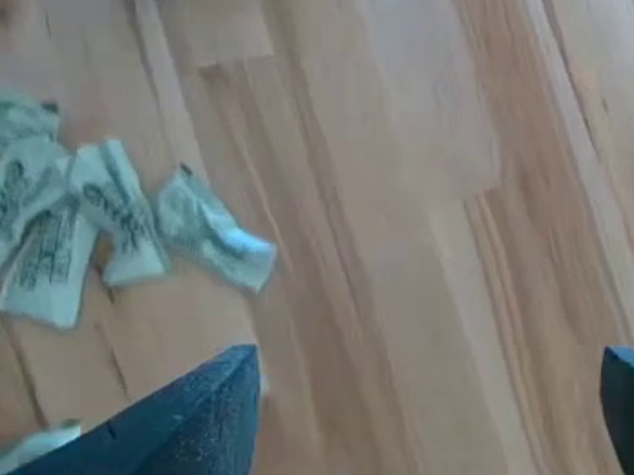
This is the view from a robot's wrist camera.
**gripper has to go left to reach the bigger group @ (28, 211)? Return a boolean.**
True

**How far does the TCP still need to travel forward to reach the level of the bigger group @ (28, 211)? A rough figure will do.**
13 cm forward.

